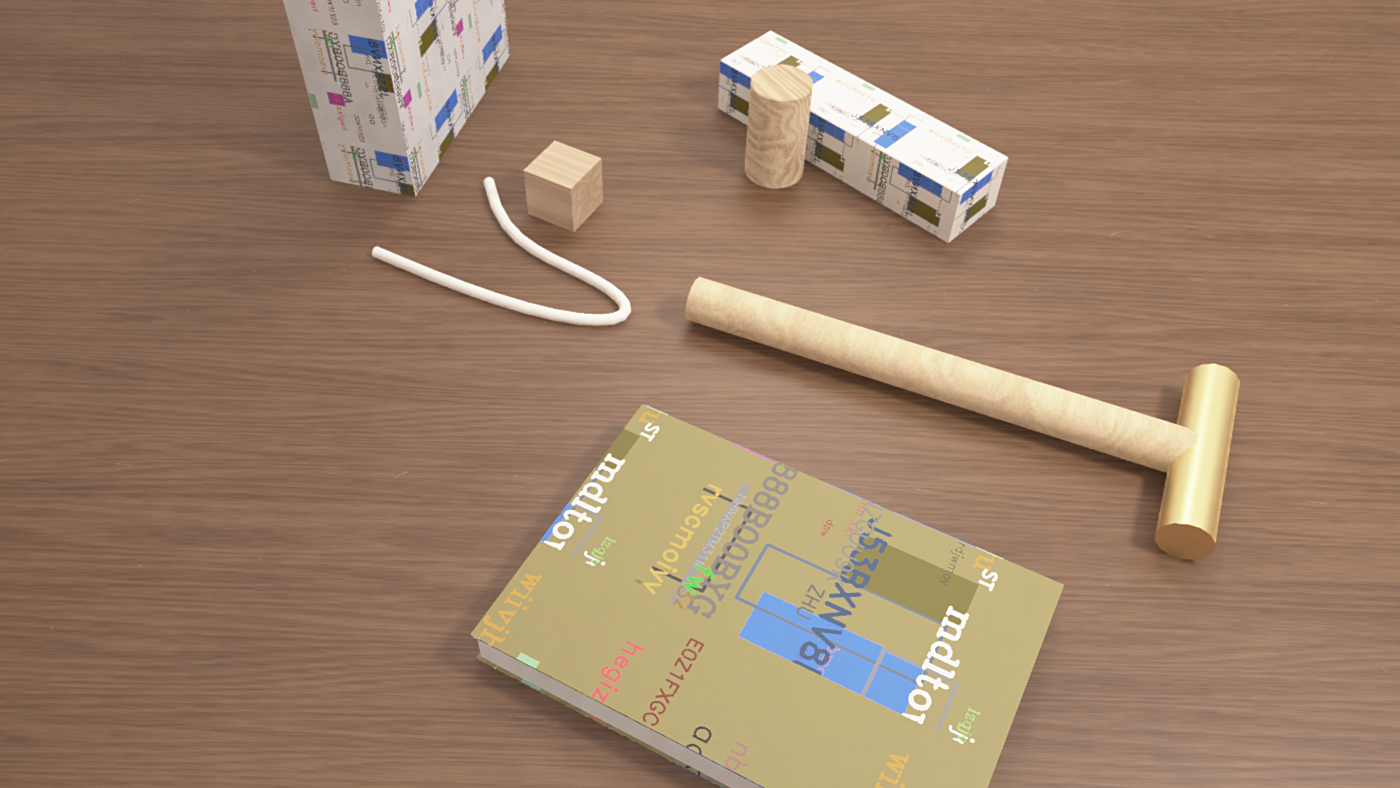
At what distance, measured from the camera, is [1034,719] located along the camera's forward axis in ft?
1.669

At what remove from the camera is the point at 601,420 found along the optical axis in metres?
0.611

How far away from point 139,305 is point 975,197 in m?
0.486

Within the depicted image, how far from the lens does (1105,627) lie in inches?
21.23

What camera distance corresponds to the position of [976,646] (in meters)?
0.507

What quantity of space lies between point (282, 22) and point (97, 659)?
20.02 inches

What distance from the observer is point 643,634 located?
50.6 centimetres

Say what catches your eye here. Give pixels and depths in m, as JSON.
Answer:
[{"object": "box", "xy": [877, 140], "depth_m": 0.711}]

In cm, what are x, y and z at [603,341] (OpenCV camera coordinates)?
(-5.3, -2.9, 64.8)

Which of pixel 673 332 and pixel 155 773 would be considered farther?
pixel 673 332

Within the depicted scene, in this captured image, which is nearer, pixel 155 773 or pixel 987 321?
pixel 155 773

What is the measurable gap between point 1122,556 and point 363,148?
485 millimetres

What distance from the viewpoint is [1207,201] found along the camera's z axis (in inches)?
29.21

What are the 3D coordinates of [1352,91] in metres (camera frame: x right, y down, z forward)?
(0.460, -0.213, 0.826)

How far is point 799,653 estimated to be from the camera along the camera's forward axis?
502 mm

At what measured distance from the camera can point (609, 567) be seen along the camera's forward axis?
52.8 cm

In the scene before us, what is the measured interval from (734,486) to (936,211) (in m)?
0.243

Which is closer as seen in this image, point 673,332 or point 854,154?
point 673,332
